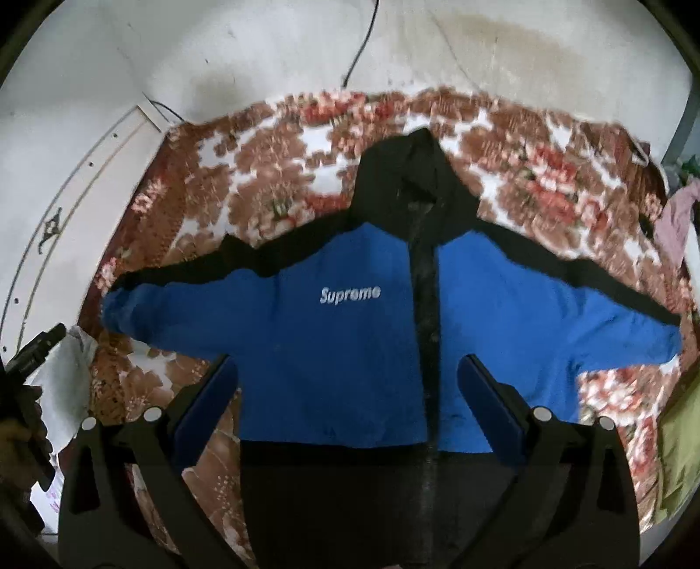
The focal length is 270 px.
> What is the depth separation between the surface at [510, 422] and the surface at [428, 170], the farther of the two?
around 435 millimeters
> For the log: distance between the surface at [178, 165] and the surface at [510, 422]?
around 943 millimeters
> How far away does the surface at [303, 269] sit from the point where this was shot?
around 445 millimeters
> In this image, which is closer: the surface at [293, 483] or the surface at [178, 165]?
the surface at [293, 483]
